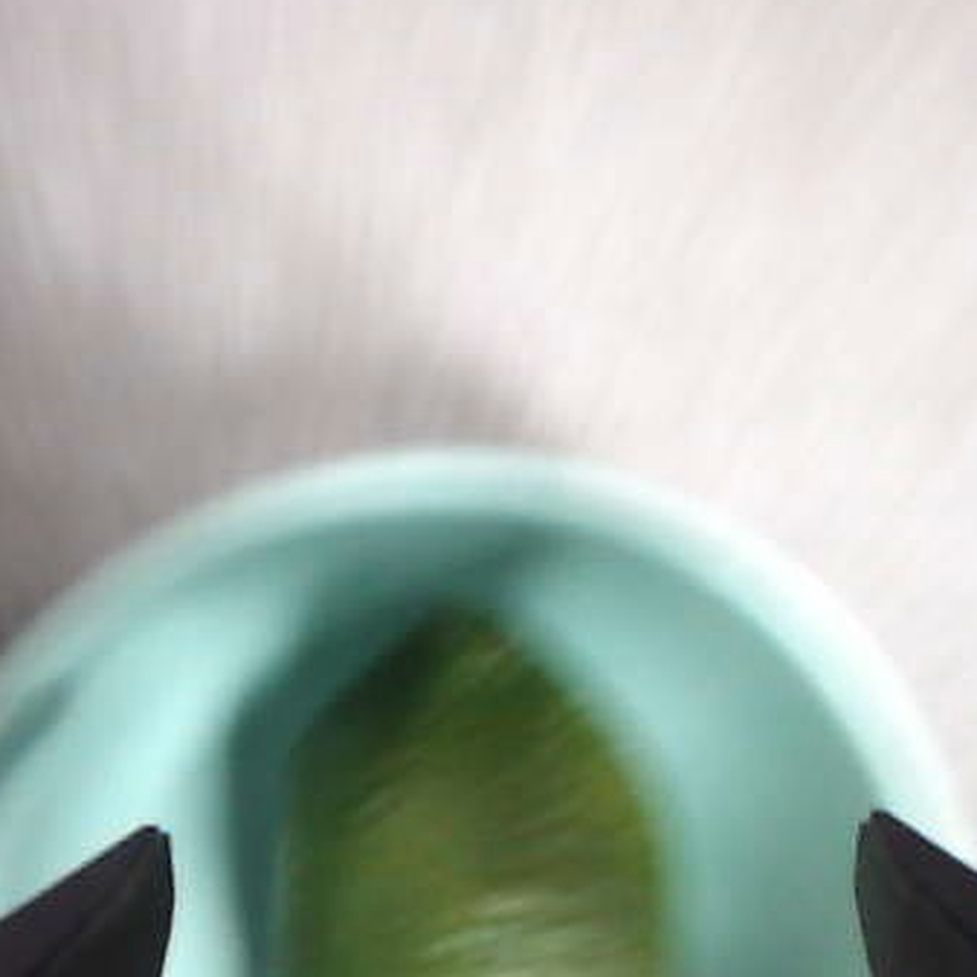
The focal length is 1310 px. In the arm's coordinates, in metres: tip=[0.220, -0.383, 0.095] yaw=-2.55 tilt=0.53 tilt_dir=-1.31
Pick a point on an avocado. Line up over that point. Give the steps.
Avocado: at (476, 972)
Spot straight below the gripper: (482, 833)
Gap right in the picture: about -0.001 m
Gap up in the picture: about -0.015 m
Picture right, in the arm's axes = (cos(yaw), sin(yaw)) = (cos(-2.55), sin(-2.55)) = (-0.830, -0.558)
Picture up, in the arm's axes = (-sin(yaw), cos(yaw)) = (0.558, -0.830)
Move = gap right * picture right + gap up * picture up = -0.001 * (-0.830, -0.558) + (-0.015) * (0.558, -0.830) = (-0.008, 0.013) m
Goal = tip + move = (0.220, -0.383) + (-0.008, 0.013) = (0.212, -0.370) m
Distance to move = sqrt((-0.008)^2 + 0.013^2) = 0.015 m
Already lined up (within 0.02 m)? 0.015 < 0.02, so yes
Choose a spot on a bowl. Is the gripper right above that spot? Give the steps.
Bowl: at (442, 479)
Spot straight below the gripper: (482, 833)
Gap right in the picture: about -0.006 m
Gap up in the picture: about 0.040 m
Picture right, in the arm's axes = (cos(yaw), sin(yaw)) = (cos(-2.55), sin(-2.55)) = (-0.830, -0.558)
Picture up, in the arm's axes = (-sin(yaw), cos(yaw)) = (0.558, -0.830)
Move = gap right * picture right + gap up * picture up = -0.006 * (-0.830, -0.558) + 0.040 * (0.558, -0.830) = (0.027, -0.030) m
Goal = tip + move = (0.220, -0.383) + (0.027, -0.030) = (0.247, -0.413) m
Distance to move = sqrt(0.027^2 + (-0.030)^2) = 0.040 m
Lined up (within 0.02 m)? 0.040 >= 0.02, so no
